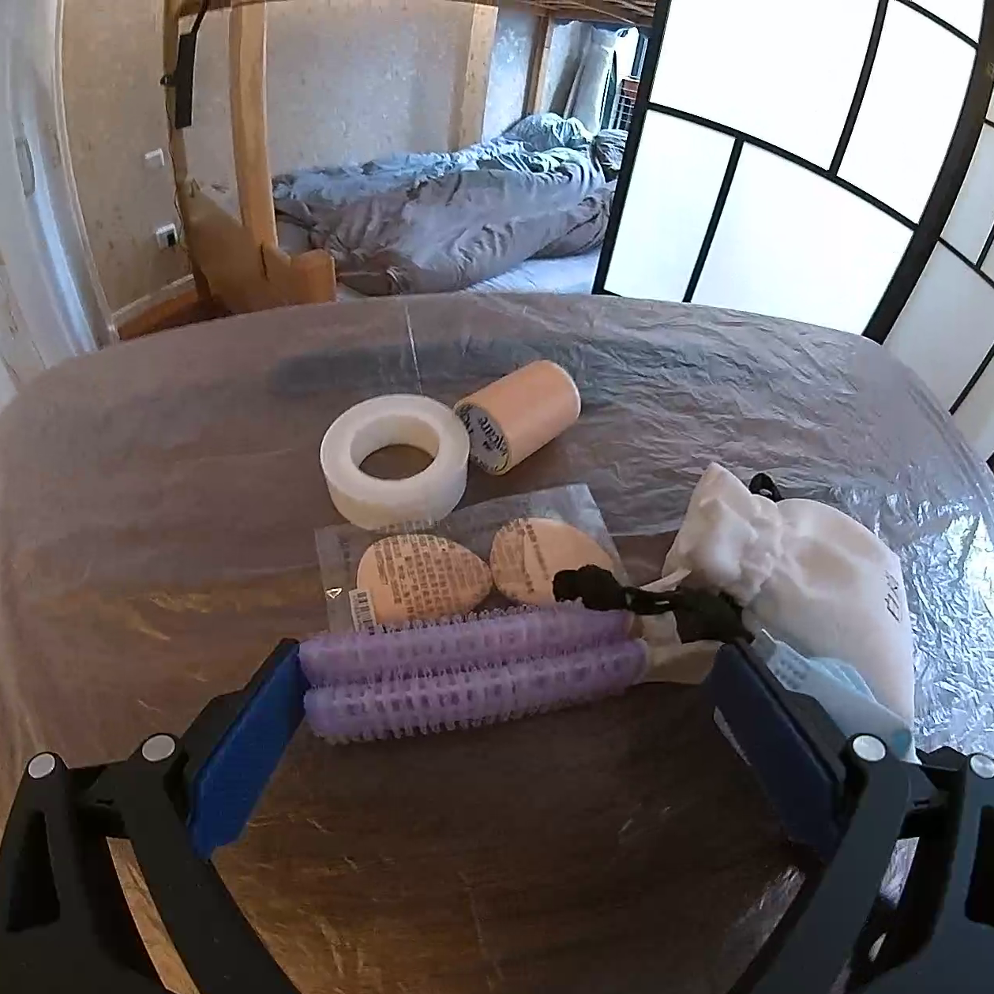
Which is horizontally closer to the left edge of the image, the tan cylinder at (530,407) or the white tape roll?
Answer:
the white tape roll
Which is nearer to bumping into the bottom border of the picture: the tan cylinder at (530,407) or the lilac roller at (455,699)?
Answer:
the lilac roller
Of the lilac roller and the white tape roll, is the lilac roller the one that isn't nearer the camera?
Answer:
no
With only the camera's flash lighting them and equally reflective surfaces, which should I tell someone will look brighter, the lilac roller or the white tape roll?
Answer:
the lilac roller
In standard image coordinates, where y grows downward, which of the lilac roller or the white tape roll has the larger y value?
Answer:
the lilac roller
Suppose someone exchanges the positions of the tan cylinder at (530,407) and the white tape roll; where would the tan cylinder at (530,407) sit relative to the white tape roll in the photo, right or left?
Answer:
left
